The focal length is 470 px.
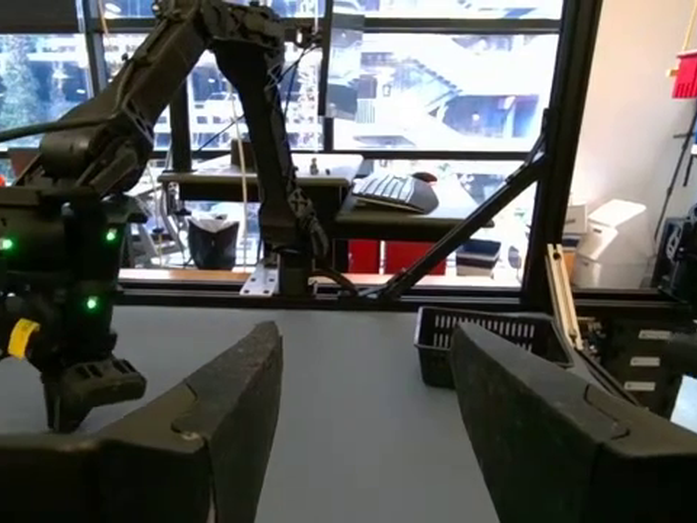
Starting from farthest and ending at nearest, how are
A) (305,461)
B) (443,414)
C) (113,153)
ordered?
(443,414), (305,461), (113,153)

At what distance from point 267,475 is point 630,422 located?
1.187ft

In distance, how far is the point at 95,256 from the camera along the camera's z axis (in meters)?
0.358

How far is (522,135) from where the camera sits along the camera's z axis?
3.383 m

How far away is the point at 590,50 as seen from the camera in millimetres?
614

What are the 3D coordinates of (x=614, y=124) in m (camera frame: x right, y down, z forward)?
(1.683, -0.871, 3.103)

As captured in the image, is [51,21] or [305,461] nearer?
[305,461]

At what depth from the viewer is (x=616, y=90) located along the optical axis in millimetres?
3042

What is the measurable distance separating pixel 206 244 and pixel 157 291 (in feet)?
7.472

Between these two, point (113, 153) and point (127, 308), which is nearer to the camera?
point (113, 153)

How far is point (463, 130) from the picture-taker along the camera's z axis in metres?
3.324

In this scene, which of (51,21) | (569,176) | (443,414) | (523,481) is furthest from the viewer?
(51,21)

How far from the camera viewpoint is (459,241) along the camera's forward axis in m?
0.690

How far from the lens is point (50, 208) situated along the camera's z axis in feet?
1.073

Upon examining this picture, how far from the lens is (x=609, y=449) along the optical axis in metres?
0.058

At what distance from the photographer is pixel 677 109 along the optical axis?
10.023 ft

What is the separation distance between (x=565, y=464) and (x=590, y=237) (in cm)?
348.6

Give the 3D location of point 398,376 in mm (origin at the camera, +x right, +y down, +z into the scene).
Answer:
(55, 130, 532)

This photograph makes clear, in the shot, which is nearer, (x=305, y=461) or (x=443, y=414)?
(x=305, y=461)

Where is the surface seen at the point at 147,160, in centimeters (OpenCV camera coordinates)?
(-16.9, -8.5, 38.2)

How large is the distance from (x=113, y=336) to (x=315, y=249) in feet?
1.145

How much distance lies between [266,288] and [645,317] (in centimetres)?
56.5

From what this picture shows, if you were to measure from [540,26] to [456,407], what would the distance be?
3.341 m
